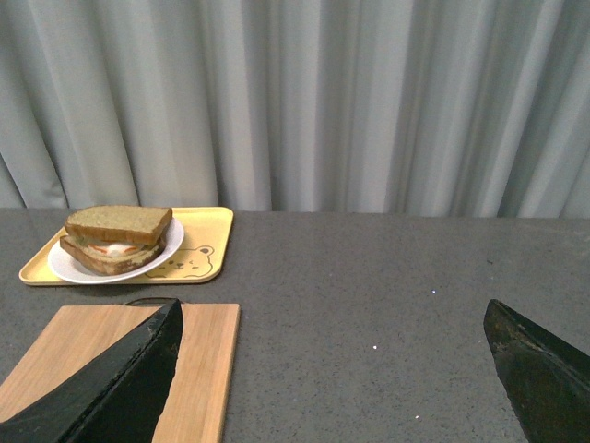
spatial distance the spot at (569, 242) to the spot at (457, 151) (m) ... 0.253
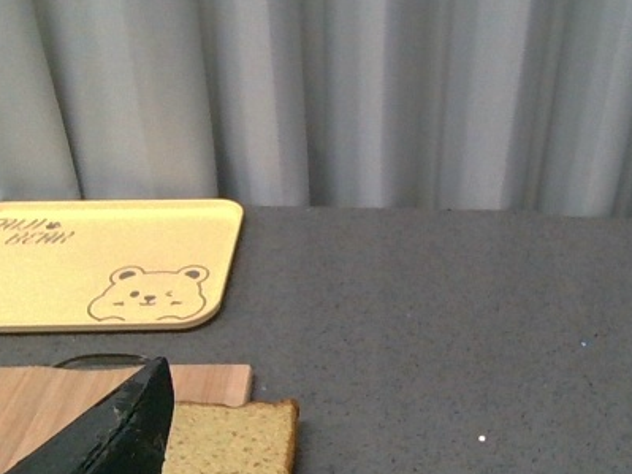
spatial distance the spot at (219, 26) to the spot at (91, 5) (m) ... 0.130
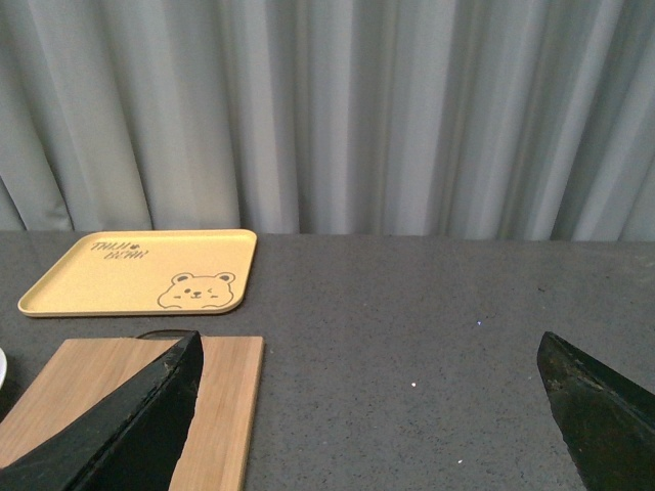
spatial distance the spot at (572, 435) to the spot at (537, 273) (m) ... 0.620
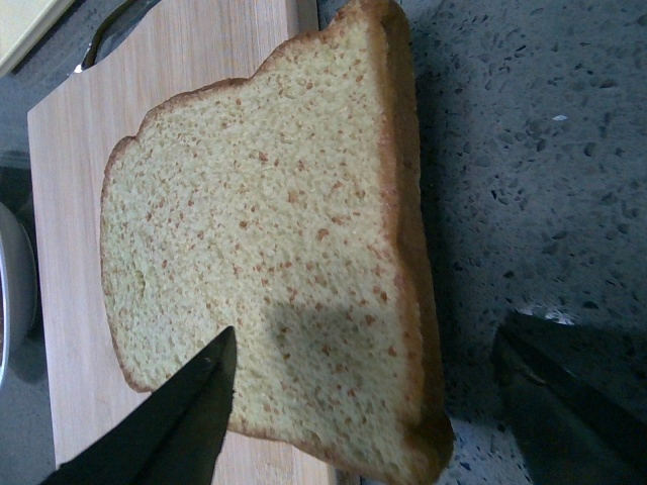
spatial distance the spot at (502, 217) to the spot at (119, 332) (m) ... 0.152
